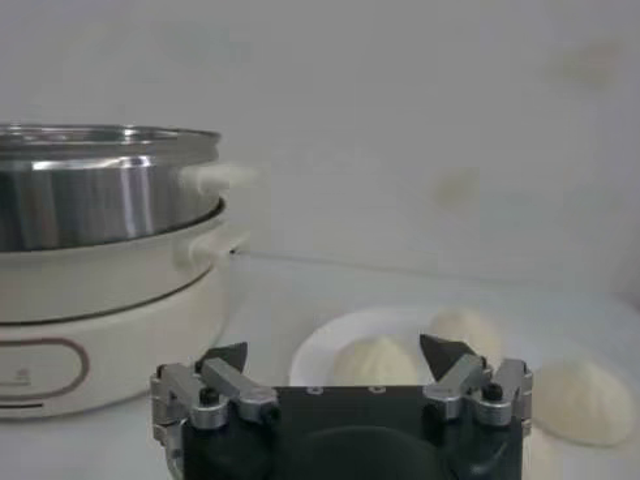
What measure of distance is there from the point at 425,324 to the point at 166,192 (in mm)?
322

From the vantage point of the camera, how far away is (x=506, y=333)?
0.521m

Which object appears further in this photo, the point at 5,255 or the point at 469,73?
the point at 469,73

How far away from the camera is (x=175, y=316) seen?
38.3 cm

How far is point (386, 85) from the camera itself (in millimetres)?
632

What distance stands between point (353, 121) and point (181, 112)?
0.290 m

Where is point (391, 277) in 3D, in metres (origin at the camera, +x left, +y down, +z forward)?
(-0.112, 0.058, 0.677)

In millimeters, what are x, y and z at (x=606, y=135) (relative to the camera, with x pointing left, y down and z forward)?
(-396, -144, 596)

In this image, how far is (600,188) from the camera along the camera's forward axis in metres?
0.618

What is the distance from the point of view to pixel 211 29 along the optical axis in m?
0.678

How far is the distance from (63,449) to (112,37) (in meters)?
0.648

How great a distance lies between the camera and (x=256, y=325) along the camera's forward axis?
0.523 meters

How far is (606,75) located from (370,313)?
450mm

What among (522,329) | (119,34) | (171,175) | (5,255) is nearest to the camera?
(5,255)

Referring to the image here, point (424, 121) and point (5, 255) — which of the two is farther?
point (424, 121)

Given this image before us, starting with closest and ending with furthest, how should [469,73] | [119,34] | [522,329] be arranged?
[522,329] < [469,73] < [119,34]

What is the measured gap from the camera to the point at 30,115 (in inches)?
30.76

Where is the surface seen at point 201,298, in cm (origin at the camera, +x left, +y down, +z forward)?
(11.5, 5.6, 41.7)

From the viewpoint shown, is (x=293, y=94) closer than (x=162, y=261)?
No

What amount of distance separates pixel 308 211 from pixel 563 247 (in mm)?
396

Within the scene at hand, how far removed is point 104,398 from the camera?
0.357 metres

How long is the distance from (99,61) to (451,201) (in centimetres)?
62.9

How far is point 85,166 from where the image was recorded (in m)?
0.300
